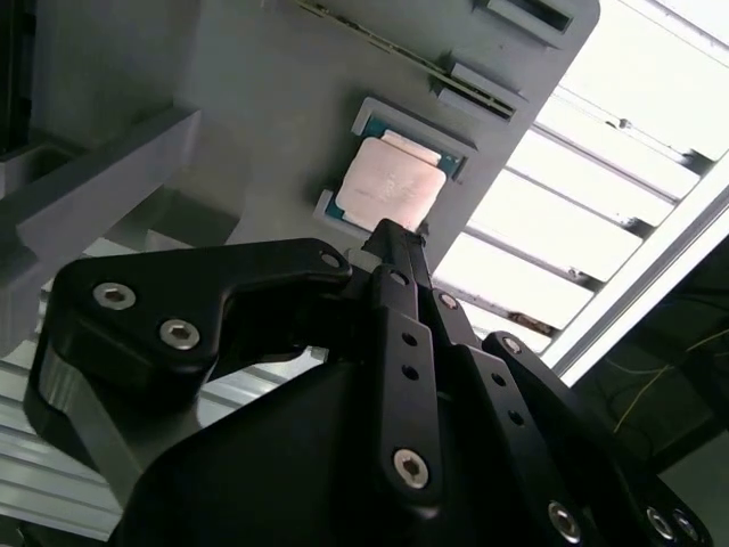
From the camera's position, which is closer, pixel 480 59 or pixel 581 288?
pixel 480 59

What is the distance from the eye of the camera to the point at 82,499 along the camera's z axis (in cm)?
40.9

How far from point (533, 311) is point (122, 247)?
0.805 feet

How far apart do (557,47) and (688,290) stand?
1.254m

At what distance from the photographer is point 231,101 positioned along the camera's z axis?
0.686 ft

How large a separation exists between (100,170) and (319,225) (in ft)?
0.375

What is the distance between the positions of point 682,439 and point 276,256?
192.1 cm

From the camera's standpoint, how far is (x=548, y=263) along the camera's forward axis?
25.6cm

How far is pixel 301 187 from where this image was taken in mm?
230

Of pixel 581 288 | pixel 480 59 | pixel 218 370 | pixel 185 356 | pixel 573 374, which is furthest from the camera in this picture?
pixel 573 374

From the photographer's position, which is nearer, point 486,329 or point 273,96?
point 273,96

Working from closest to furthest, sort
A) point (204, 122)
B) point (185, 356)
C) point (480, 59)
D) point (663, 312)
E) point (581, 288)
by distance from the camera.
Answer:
point (185, 356), point (480, 59), point (204, 122), point (581, 288), point (663, 312)

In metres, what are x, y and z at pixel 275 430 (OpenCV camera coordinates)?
(-0.013, 0.024, 0.068)

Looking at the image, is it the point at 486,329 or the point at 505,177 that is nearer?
the point at 505,177

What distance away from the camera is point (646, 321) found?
1248 millimetres

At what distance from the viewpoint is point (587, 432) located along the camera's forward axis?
0.094m

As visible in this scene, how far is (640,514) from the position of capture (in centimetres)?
7.7

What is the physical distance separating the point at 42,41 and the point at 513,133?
0.217 meters

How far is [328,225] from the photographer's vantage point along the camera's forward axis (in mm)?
240

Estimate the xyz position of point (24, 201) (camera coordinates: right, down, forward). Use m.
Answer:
(-0.090, -0.019, 0.119)

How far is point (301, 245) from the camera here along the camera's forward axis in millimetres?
112

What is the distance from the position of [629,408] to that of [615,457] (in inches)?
64.87

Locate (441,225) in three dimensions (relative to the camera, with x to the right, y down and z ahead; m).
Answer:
(0.041, -0.024, 0.236)
